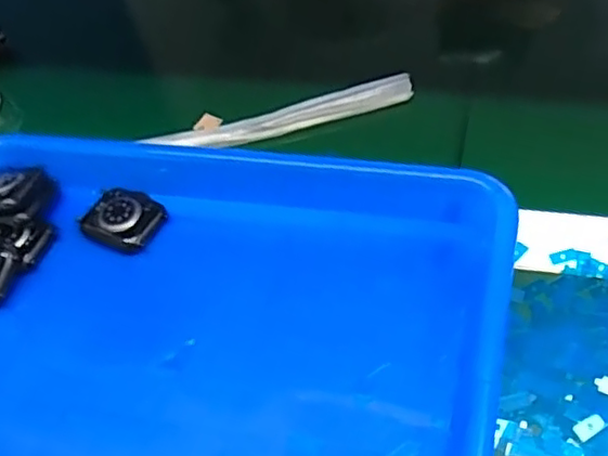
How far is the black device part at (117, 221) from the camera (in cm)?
38.2
